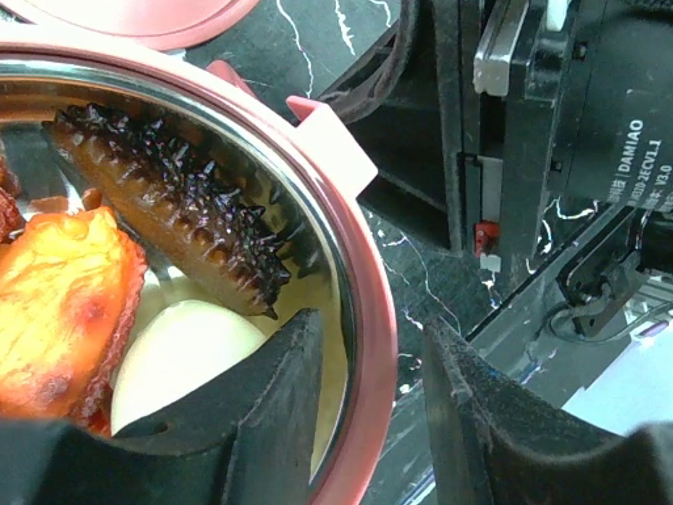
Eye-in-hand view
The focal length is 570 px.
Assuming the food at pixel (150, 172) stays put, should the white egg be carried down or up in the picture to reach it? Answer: up
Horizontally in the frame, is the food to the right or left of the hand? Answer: left
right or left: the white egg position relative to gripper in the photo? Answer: left
